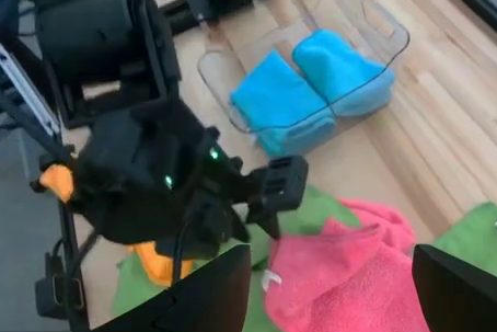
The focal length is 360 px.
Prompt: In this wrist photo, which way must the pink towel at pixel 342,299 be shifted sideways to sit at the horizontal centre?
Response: left

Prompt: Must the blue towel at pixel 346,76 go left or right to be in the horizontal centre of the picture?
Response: left

